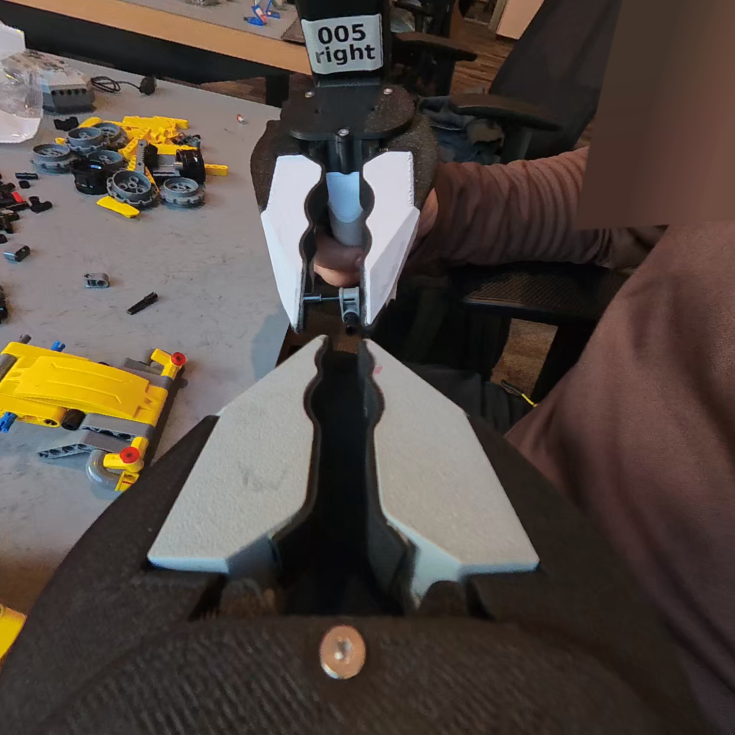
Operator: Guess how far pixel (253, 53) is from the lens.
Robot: approximately 55.6 cm
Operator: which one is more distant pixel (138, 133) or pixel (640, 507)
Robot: pixel (138, 133)
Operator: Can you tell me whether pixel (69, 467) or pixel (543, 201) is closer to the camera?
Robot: pixel (69, 467)
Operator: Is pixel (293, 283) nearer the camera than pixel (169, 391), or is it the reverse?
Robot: pixel (293, 283)
